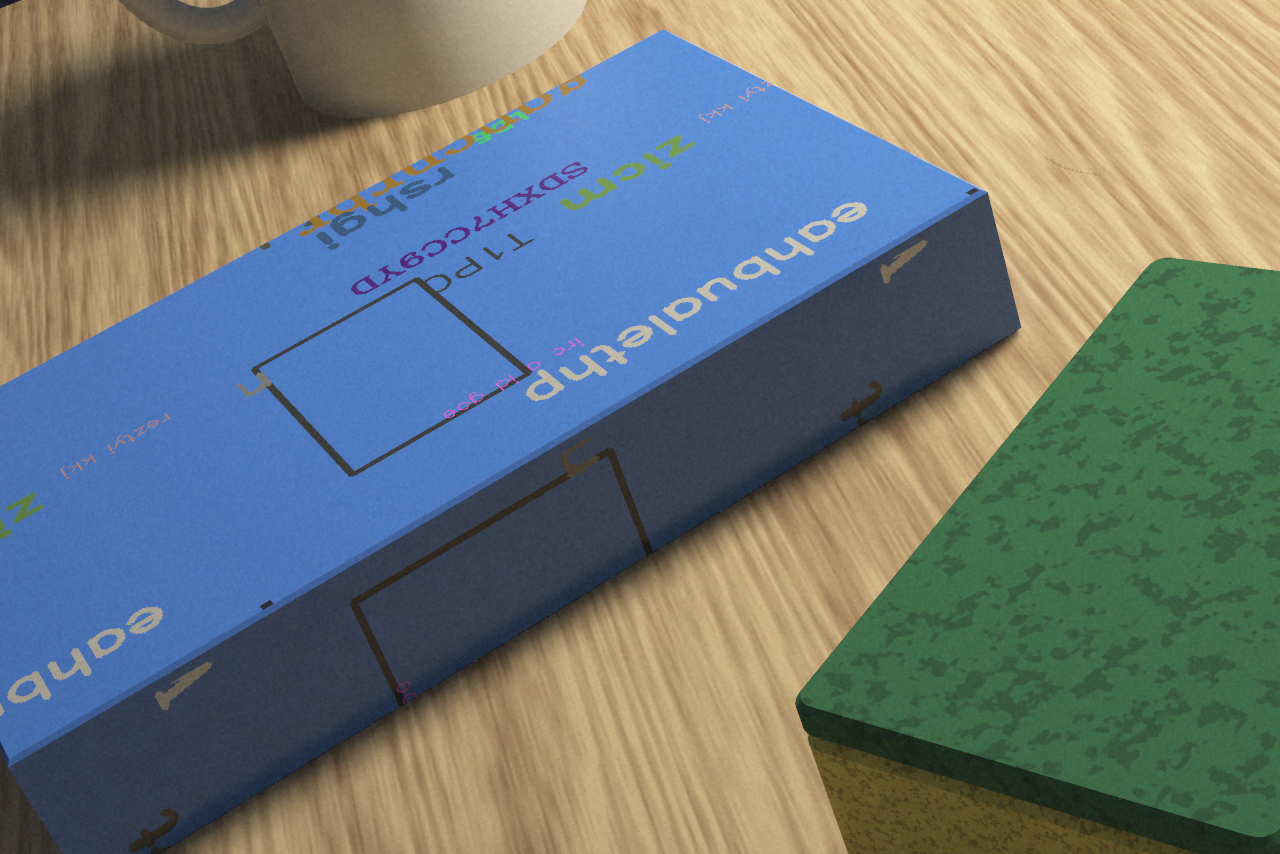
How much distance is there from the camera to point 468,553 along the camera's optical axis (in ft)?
1.277

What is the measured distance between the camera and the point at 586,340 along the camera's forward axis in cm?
41.3

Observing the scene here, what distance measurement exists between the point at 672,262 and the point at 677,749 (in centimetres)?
10.2

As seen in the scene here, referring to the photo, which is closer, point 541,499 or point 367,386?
point 541,499

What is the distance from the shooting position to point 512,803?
36.7 centimetres

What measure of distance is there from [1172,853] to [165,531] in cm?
19.7

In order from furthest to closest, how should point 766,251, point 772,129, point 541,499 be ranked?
point 772,129
point 766,251
point 541,499

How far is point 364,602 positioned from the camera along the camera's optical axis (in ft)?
1.257

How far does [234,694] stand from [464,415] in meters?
0.065

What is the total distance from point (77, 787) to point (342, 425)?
83mm

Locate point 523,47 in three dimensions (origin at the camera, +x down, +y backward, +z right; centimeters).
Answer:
(-9.9, -59.3, -3.0)

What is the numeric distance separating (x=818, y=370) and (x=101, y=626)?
134 millimetres

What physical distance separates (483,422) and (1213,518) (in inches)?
5.39

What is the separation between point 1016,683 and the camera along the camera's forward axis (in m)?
0.303

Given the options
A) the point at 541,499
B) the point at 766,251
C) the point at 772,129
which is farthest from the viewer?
the point at 772,129

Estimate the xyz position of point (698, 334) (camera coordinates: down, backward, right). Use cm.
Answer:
(-1.6, -40.3, 1.0)

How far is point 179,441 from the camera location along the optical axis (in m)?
0.427

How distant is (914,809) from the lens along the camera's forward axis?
0.310 m

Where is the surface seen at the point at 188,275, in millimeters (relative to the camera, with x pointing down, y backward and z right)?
(-37, -556, -111)

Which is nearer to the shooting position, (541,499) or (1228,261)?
(541,499)

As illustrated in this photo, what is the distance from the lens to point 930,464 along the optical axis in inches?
15.99

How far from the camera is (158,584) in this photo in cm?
39.0

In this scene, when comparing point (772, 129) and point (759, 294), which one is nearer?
point (759, 294)
